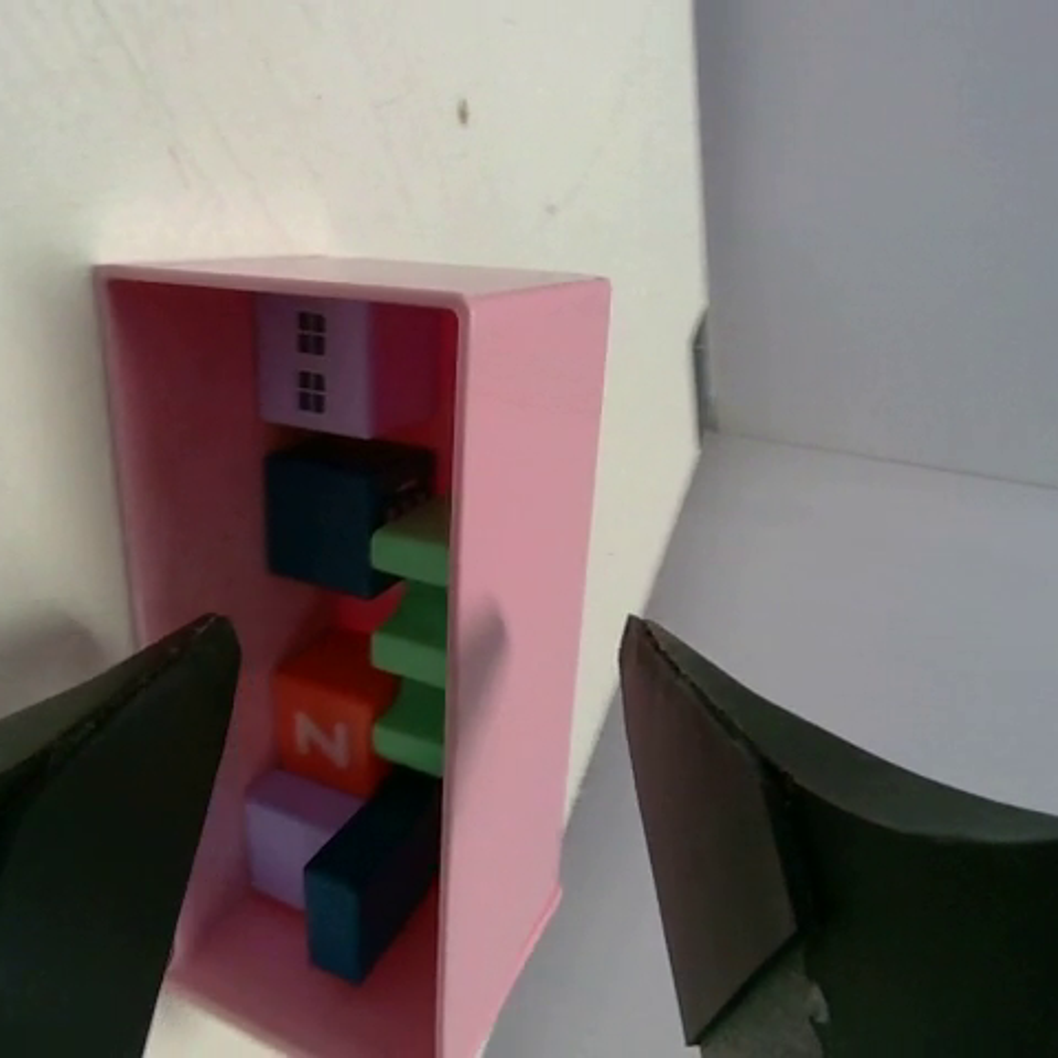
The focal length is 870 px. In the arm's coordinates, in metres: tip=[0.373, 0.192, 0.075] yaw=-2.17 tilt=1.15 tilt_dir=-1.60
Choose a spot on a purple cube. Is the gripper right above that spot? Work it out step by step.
Purple cube: at (298, 814)
Spot straight below the gripper: (427, 638)
Error right in the image ≈ 0.016 m (measured parallel to the ground, though from here the point appears left of the landing spot)
Error up in the image ≈ -0.066 m
Image right, in the arm's axes = (cos(yaw), sin(yaw)) = (cos(-2.17), sin(-2.17)) = (-0.564, -0.826)
Image up, in the arm's axes = (-sin(yaw), cos(yaw)) = (0.826, -0.564)
Move = error right × image right + error up × image up = 0.016 × (-0.564, -0.826) + (-0.066) × (0.826, -0.564) = (-0.064, 0.024) m
Goal = tip + move = (0.373, 0.192) + (-0.064, 0.024) = (0.309, 0.216) m
Length of the move = √((-0.064)² + 0.024²) = 0.068 m
Lined up (within 0.02 m)? 0.068 ≥ 0.02, so no
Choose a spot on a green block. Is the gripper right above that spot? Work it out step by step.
Green block: at (411, 728)
Spot straight below the gripper: (427, 638)
Error right in the image ≈ 0.031 m
Error up in the image ≈ -0.043 m
Image right, in the arm's axes = (cos(yaw), sin(yaw)) = (cos(-2.17), sin(-2.17)) = (-0.564, -0.826)
Image up, in the arm's axes = (-sin(yaw), cos(yaw)) = (0.826, -0.564)
Move = error right × image right + error up × image up = 0.031 × (-0.564, -0.826) + (-0.043) × (0.826, -0.564) = (-0.053, -0.001) m
Goal = tip + move = (0.373, 0.192) + (-0.053, -0.001) = (0.320, 0.191) m
Length of the move = √((-0.053)² + (-0.001)²) = 0.053 m
Lined up (within 0.02 m)? 0.053 ≥ 0.02, so no
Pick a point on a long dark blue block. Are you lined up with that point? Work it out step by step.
Long dark blue block: at (371, 876)
Spot straight below the gripper: (427, 638)
Error right in the image ≈ 0.008 m (measured parallel to the ground, though from here the point appears left of the landing spot)
Error up in the image ≈ -0.066 m
Image right, in the arm's axes = (cos(yaw), sin(yaw)) = (cos(-2.17), sin(-2.17)) = (-0.564, -0.826)
Image up, in the arm's axes = (-sin(yaw), cos(yaw)) = (0.826, -0.564)
Move = error right × image right + error up × image up = 0.008 × (-0.564, -0.826) + (-0.066) × (0.826, -0.564) = (-0.059, 0.031) m
Goal = tip + move = (0.373, 0.192) + (-0.059, 0.031) = (0.314, 0.223) m
Length of the move = √((-0.059)² + 0.031²) = 0.067 m
Lined up (within 0.02 m)? 0.067 ≥ 0.02, so no
